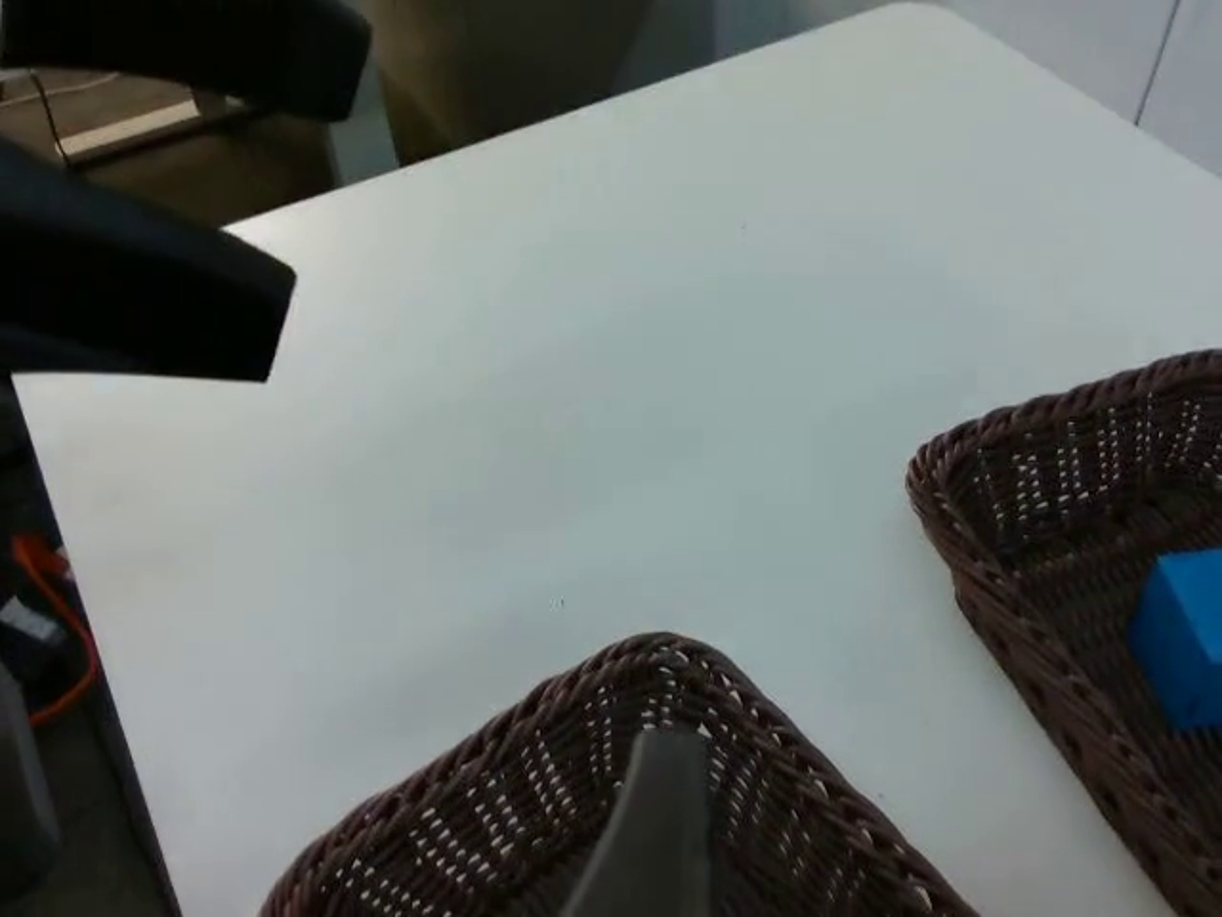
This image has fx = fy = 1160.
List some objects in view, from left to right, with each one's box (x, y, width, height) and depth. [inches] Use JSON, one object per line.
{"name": "orange cable", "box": [11, 535, 88, 191], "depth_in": 57.1}
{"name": "brown wicker basket", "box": [262, 634, 712, 283], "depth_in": 16.9}
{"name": "brown wicker basket", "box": [907, 352, 315, 565], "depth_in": 20.6}
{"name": "blue box", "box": [1128, 550, 94, 180], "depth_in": 17.6}

